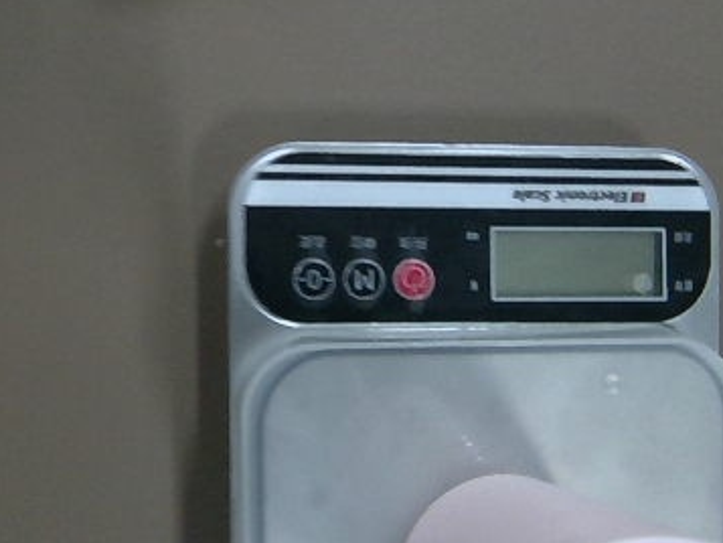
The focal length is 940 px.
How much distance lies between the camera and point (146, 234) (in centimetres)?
27.4

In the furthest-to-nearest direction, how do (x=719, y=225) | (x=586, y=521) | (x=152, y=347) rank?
(x=719, y=225)
(x=152, y=347)
(x=586, y=521)

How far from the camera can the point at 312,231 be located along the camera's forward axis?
0.861 feet

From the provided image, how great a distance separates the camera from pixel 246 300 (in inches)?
10.24

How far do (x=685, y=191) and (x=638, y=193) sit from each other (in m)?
0.015

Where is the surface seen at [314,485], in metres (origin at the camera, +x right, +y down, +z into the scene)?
(-0.013, 0.056, 0.254)

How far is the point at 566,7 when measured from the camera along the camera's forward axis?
297mm

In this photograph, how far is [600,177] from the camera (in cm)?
28.1

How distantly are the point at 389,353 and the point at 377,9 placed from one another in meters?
0.106

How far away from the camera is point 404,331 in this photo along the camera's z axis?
25.6 centimetres

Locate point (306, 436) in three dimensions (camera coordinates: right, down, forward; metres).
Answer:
(-0.015, 0.043, 0.252)

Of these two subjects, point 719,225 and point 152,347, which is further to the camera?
point 719,225

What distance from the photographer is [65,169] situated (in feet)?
0.878

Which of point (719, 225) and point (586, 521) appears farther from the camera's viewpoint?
point (719, 225)

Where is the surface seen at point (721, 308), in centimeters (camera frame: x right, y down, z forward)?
(11.6, 1.2, 31.7)

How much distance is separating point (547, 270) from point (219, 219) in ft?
0.318

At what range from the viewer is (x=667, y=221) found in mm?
287

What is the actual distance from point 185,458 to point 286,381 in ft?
0.176

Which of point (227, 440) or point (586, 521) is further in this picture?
point (227, 440)

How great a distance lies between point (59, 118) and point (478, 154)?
12.2 cm

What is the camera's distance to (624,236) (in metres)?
0.284

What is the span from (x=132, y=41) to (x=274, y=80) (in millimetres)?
43

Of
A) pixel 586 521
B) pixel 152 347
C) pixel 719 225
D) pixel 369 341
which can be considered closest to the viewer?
pixel 586 521
